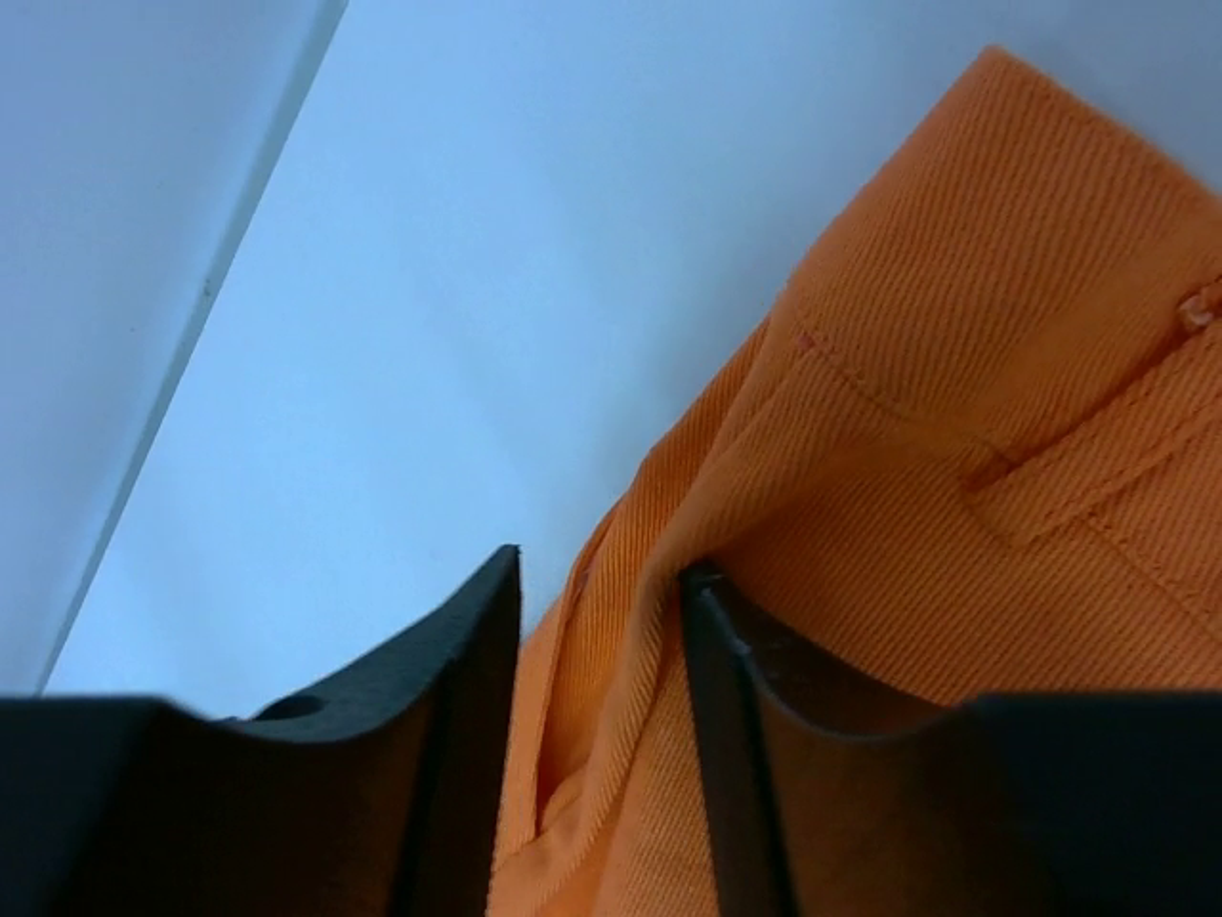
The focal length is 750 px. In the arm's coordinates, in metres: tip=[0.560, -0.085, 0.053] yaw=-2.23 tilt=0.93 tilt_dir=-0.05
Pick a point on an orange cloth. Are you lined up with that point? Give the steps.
Orange cloth: at (951, 463)
Going straight down, the gripper lands at: (634, 551)
Gap right in the picture ~ 0.061 m
Gap up in the picture ~ 0.024 m
Picture right, in the arm's axes = (cos(yaw), sin(yaw)) = (cos(-2.23), sin(-2.23)) = (-0.612, -0.790)
Picture up, in the arm's axes = (-sin(yaw), cos(yaw)) = (0.790, -0.612)
Move = gap right * picture right + gap up * picture up = 0.061 * (-0.612, -0.790) + 0.024 * (0.790, -0.612) = (-0.018, -0.063) m
New position = tip + move = (0.560, -0.085) + (-0.018, -0.063) = (0.542, -0.148) m
Length of the move = sqrt((-0.018)**2 + (-0.063)**2) = 0.066 m
Lined up (within 0.02 m)? 0.066 >= 0.02, so no
